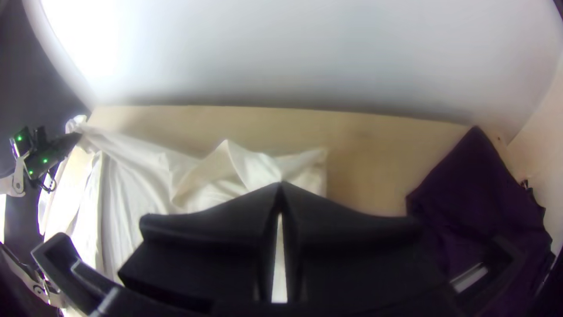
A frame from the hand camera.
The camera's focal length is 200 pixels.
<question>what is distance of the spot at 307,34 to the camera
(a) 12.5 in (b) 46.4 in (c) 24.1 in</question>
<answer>a</answer>
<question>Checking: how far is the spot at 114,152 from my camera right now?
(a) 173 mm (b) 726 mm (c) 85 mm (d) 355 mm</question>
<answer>d</answer>
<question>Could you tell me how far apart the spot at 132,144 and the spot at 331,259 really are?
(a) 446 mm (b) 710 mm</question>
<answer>a</answer>
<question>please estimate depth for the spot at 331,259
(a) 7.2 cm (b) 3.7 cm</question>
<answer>b</answer>
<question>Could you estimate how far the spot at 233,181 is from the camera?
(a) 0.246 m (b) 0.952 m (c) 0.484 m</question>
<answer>a</answer>
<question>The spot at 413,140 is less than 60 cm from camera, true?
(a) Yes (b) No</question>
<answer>a</answer>
